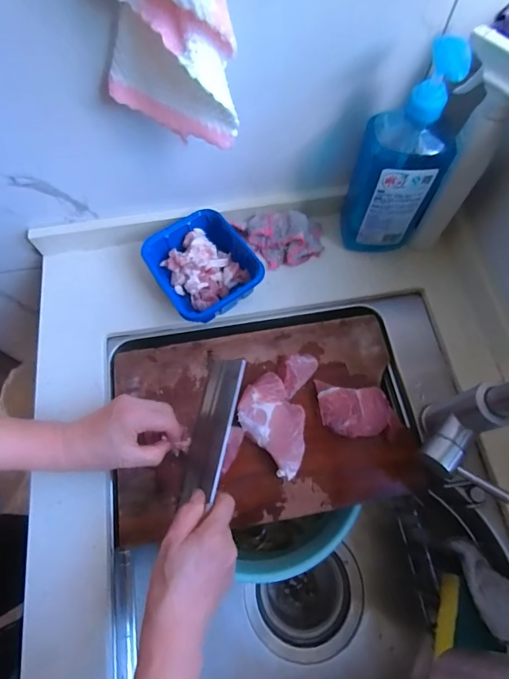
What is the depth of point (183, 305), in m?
0.500
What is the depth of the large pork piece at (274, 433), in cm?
48.6
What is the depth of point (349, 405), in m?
0.477
